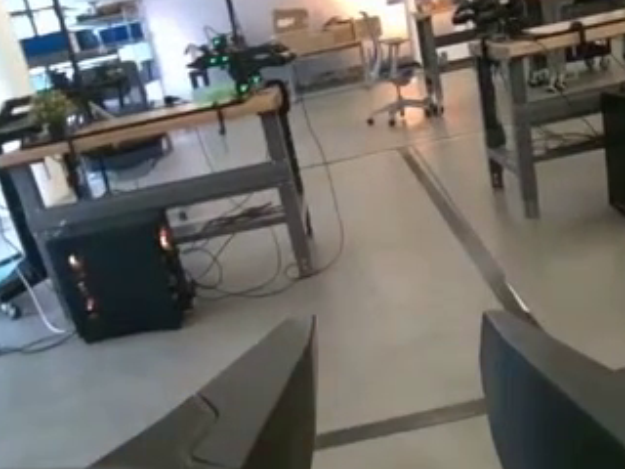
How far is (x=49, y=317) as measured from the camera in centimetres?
326.1

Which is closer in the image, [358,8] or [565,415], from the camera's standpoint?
[565,415]

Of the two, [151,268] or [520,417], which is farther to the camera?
[151,268]

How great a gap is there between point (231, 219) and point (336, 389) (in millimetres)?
1515

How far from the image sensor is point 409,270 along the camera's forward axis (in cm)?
286.1

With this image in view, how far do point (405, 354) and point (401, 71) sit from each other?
144.17 inches

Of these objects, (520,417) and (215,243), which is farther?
(215,243)

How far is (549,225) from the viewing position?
2963 millimetres

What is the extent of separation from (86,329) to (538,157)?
2424 mm

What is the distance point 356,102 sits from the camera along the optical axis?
552.8 cm

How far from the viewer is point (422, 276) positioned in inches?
108.71

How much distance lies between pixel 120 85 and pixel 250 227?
0.99 meters

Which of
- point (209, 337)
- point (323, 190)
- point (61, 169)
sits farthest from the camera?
point (323, 190)

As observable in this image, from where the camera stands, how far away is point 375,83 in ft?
18.17

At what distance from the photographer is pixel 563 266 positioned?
252.8 cm

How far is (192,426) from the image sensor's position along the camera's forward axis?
0.07 m

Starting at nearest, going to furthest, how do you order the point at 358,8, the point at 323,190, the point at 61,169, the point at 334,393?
the point at 334,393 < the point at 61,169 < the point at 323,190 < the point at 358,8

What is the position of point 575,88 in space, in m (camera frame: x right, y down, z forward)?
(1.437, -0.795, 3.384)

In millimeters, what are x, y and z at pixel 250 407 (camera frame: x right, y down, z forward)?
(-7, 19, 71)

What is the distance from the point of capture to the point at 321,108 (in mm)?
5543

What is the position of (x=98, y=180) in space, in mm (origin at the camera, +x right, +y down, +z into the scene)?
(-1302, -330, 3936)

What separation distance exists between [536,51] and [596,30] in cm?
27.3

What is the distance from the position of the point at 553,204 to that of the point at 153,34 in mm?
3509
